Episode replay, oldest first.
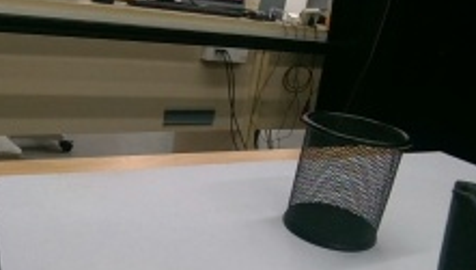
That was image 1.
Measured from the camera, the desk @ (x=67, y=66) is 4.7 ft away.
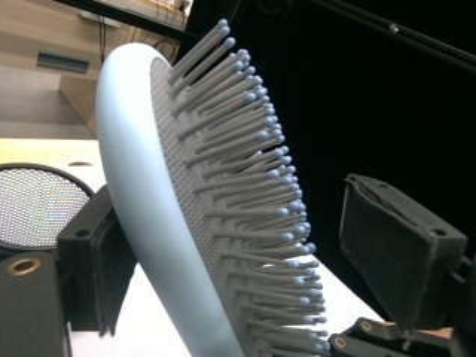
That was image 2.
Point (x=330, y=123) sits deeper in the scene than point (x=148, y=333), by 3.2 ft.
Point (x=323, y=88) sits 4.1 ft from the camera.
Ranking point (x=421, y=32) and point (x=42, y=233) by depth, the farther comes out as point (x=421, y=32).
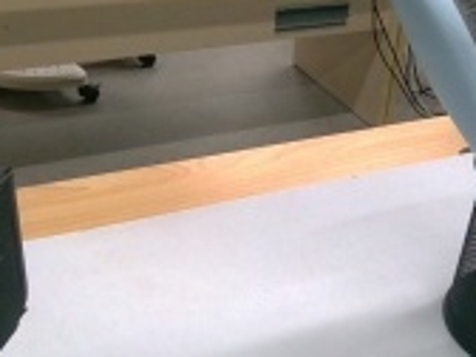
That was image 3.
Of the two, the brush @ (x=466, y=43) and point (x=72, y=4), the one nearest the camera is the brush @ (x=466, y=43).
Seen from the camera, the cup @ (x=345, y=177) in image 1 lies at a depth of 1.3 ft.
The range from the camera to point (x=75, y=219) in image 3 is 1.4 ft.
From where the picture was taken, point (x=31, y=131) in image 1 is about 4.7 ft away.
